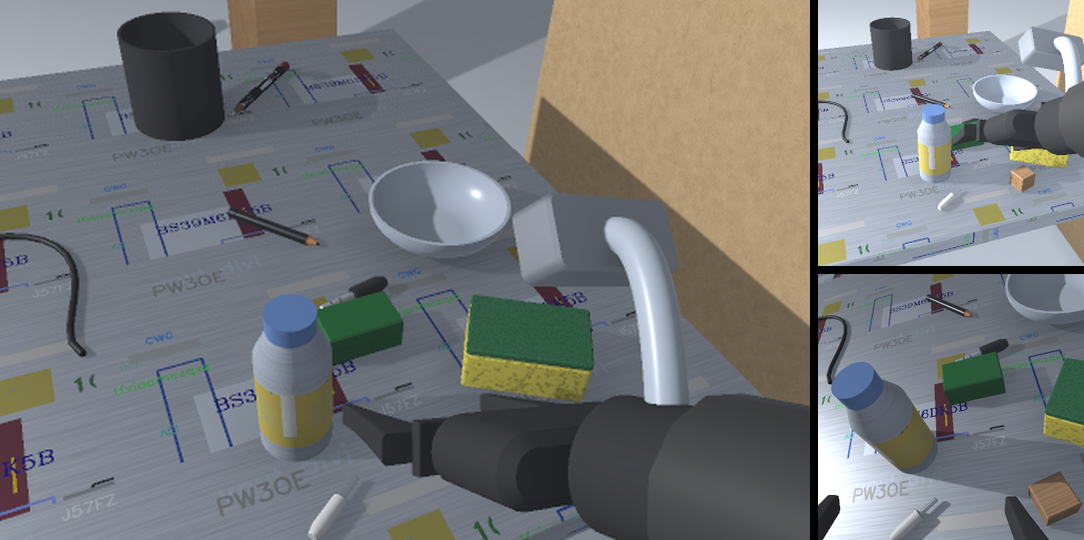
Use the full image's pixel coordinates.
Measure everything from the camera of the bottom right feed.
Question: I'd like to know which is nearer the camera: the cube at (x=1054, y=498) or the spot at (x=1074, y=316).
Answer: The cube at (x=1054, y=498)

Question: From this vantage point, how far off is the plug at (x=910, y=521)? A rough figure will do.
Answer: 21 centimeters

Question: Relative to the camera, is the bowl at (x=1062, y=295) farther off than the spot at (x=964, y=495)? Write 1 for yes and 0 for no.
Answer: 1

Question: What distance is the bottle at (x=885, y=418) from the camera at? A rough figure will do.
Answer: 18 centimeters

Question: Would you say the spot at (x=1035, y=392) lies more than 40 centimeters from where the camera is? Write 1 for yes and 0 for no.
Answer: 0

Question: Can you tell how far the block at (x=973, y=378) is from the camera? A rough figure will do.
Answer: 25 centimeters

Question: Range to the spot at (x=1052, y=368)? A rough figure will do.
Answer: 27 centimeters

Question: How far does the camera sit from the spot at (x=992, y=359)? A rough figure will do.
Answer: 26 centimeters

